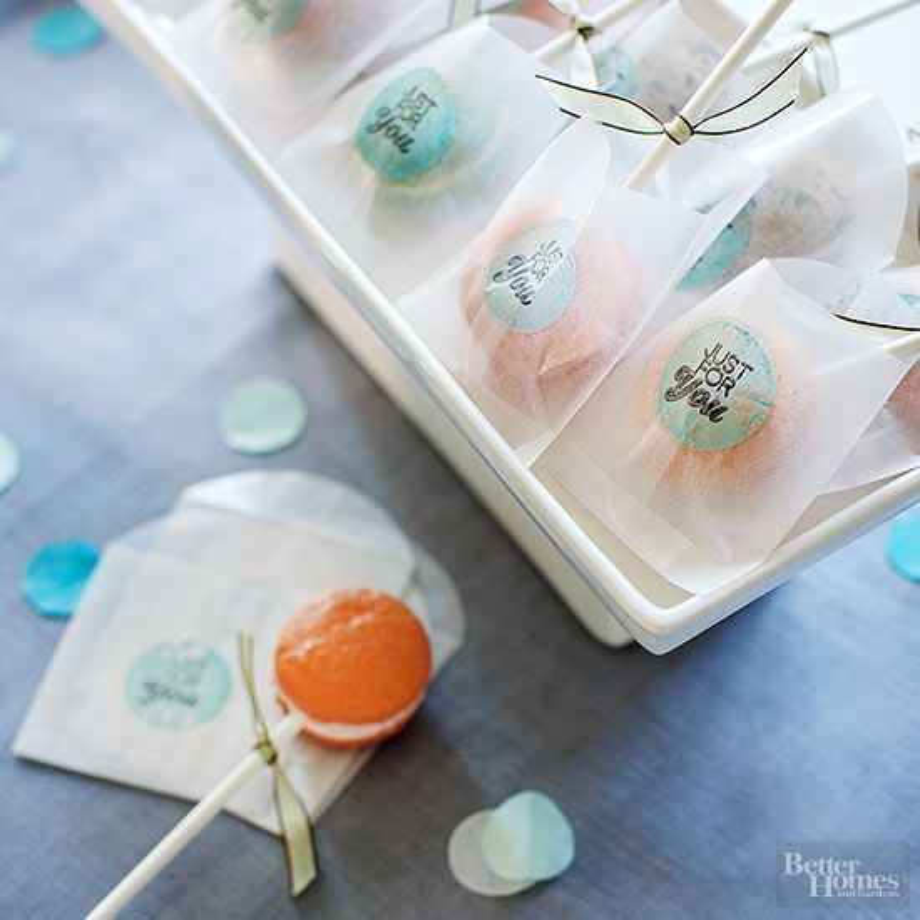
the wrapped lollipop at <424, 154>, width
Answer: 7.2 centimeters
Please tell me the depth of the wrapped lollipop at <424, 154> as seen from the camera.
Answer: 52.8 centimeters
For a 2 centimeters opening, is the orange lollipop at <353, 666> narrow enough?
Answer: No
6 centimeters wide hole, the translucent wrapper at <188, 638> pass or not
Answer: No
